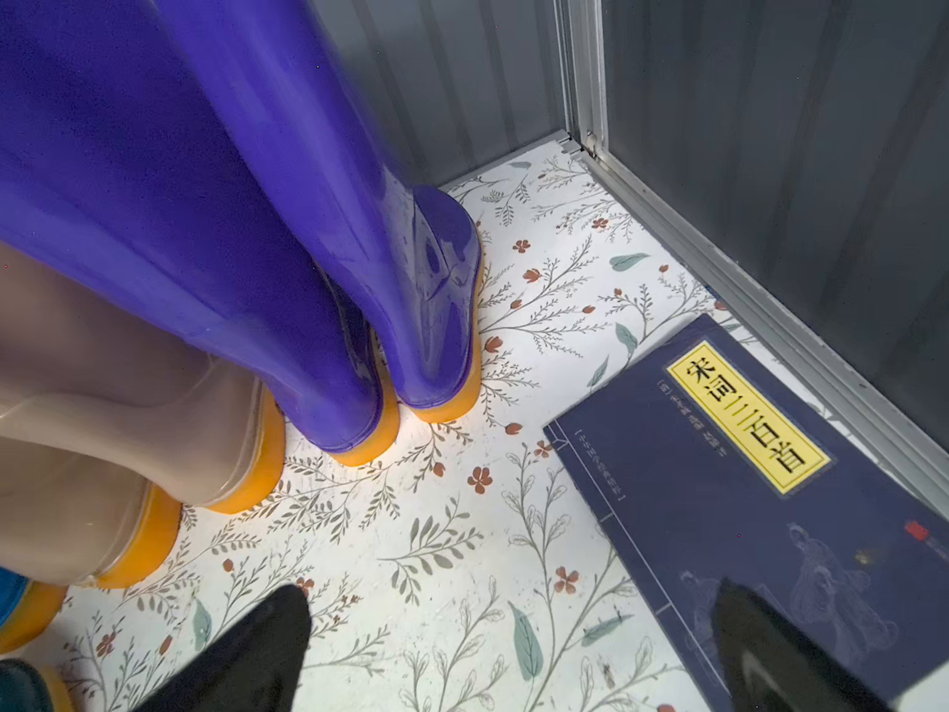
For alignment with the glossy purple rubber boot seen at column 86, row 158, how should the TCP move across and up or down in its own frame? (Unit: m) left: 0.133, up: 0.084
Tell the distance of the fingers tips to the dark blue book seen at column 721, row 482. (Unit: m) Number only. 0.177
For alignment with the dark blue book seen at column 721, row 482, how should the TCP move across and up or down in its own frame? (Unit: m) right: 0.111, down: 0.068
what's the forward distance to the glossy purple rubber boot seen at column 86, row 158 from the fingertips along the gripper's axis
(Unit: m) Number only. 0.078
